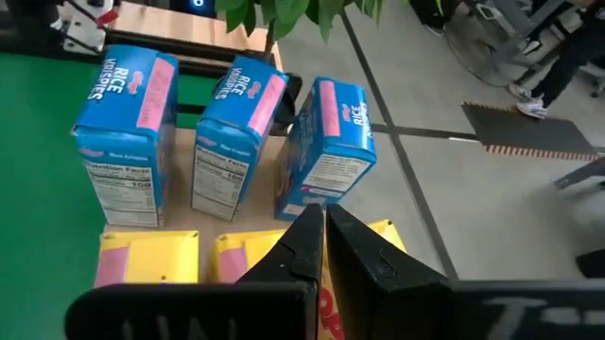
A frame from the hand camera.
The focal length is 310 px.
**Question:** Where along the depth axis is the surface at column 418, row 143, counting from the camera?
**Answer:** 1.98 m.

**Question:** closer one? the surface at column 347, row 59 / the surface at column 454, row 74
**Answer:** The surface at column 347, row 59.

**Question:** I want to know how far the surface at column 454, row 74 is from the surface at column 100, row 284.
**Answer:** 3.06 m.

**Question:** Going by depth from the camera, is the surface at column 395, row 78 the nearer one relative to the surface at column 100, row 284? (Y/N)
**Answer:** N.

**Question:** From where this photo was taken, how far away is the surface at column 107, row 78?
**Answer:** 0.17 m.

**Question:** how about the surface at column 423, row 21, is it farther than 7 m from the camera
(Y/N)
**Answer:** N.

